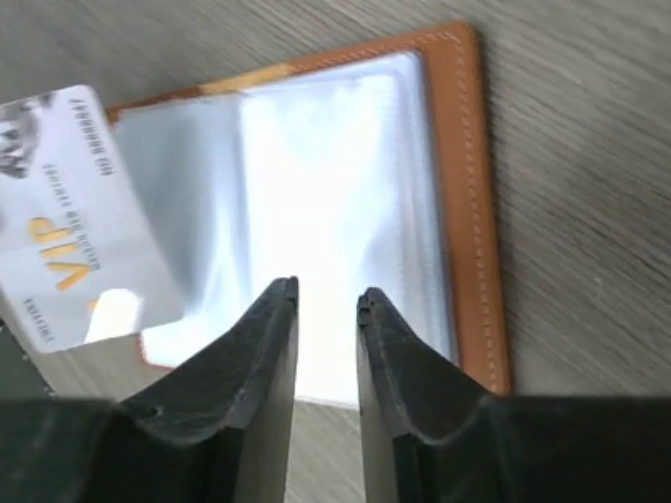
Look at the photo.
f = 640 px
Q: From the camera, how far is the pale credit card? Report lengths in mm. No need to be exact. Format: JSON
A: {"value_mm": 202}
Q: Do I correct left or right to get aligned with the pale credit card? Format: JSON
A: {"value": "left"}
